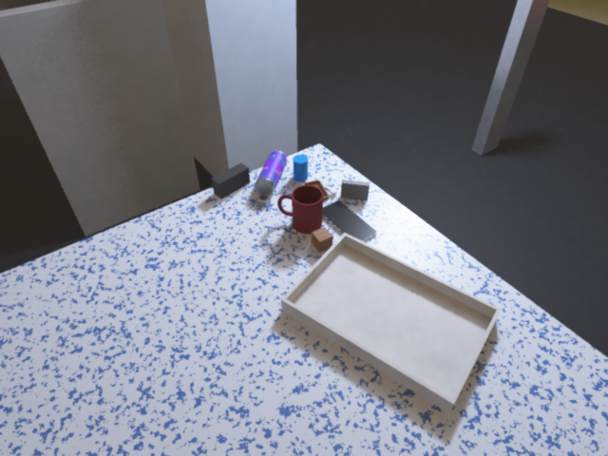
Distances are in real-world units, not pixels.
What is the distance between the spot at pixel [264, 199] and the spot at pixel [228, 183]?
9.9 cm

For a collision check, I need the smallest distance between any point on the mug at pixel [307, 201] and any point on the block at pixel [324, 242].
2.5 cm

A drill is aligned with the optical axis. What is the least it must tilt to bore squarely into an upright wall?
44°

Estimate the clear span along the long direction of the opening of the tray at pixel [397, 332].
34.3 cm

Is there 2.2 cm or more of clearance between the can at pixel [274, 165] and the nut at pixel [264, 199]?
nope

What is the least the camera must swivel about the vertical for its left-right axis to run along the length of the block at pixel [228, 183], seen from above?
45°

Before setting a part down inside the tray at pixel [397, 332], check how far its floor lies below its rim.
2.8 cm

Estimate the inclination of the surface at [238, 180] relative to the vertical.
1°

